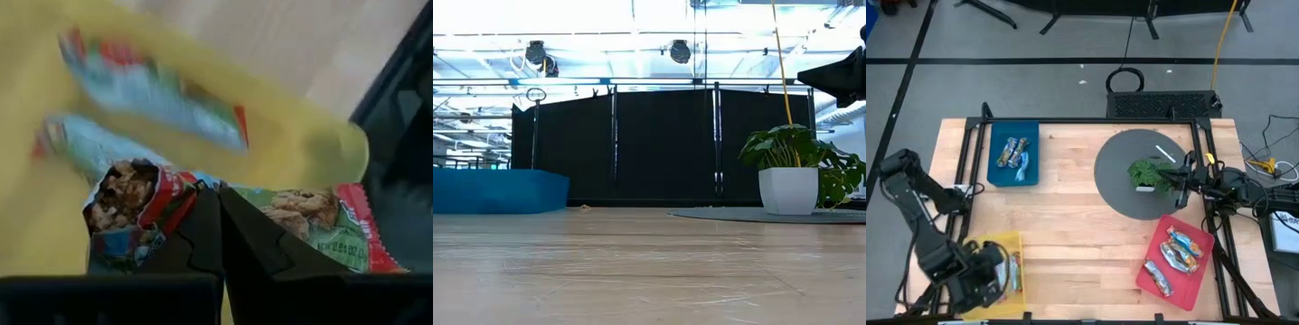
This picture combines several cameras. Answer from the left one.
The arm's lateral step to align the jaws with the red-green granola bar near (306, 217) is 1.4 in right.
The up/down move of the end effector in its own frame that lines it up with the red-green granola bar near (306, 217) is 0.5 in down.
The approach depth from the fingertips to the red-green granola bar near (306, 217) is about 0.4 in.
